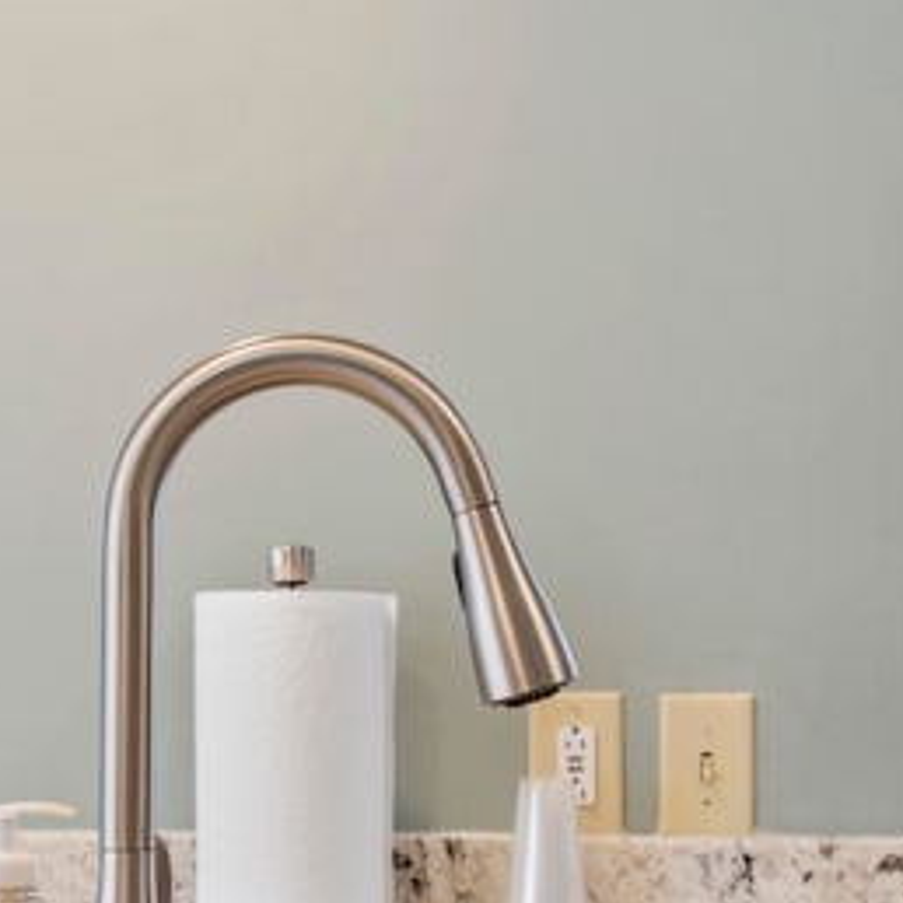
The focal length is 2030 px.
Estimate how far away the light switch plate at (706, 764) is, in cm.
169.1
